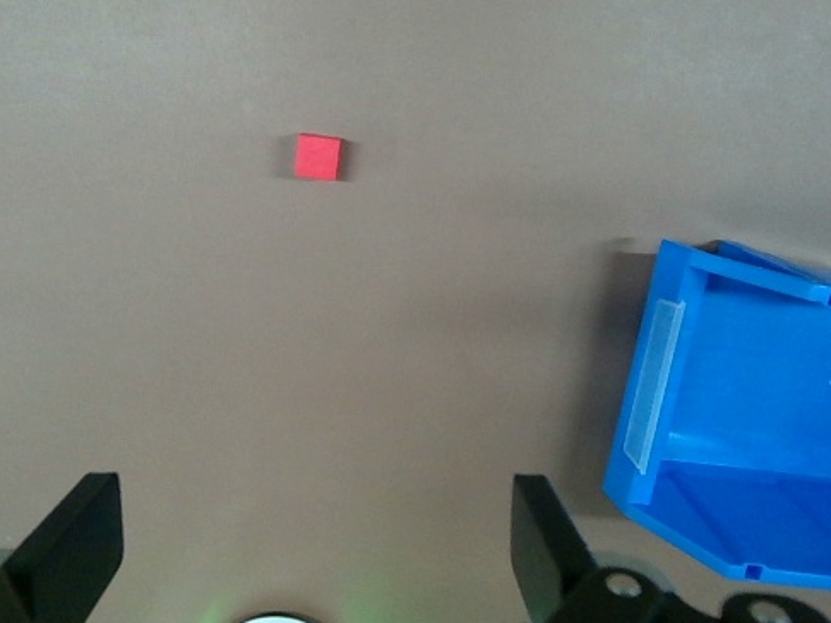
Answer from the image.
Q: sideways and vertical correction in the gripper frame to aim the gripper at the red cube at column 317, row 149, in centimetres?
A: 2.5 centimetres to the left, 12.6 centimetres up
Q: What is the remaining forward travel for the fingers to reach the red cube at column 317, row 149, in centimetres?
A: 40.3 centimetres
